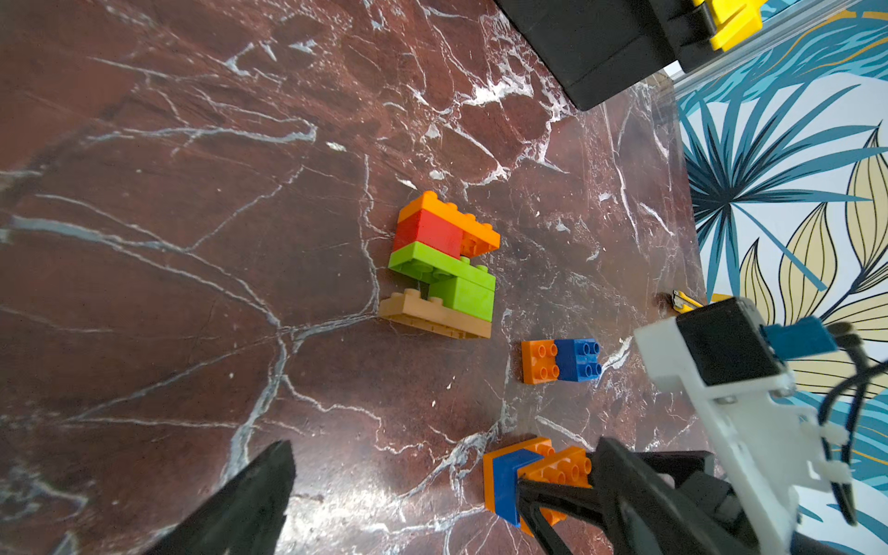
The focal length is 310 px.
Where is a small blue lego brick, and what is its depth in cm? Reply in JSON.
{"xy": [578, 351], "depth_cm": 25.4}
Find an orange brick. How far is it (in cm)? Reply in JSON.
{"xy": [538, 351], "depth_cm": 24.7}
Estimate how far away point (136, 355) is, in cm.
12.3
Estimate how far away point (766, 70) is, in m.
0.59
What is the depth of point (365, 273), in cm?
18.5
